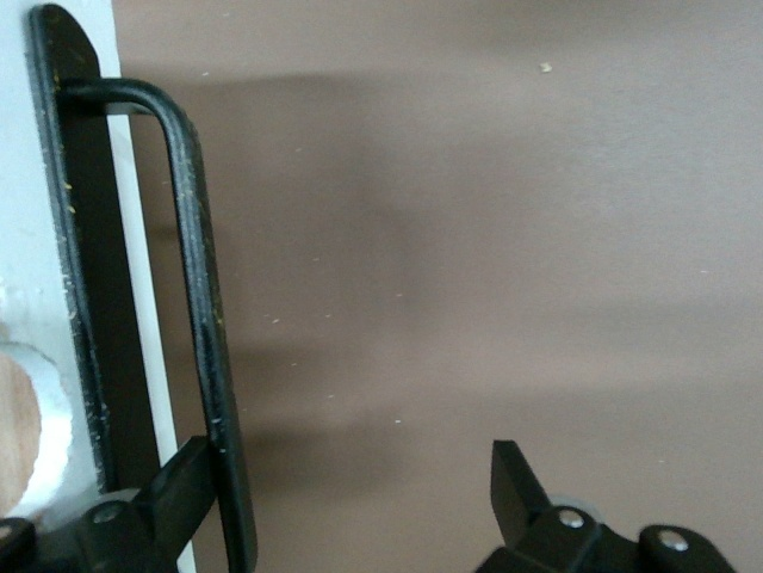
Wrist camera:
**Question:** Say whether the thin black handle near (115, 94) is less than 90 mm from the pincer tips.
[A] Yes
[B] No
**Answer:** B

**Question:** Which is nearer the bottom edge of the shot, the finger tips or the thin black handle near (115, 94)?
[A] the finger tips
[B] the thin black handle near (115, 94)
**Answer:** A

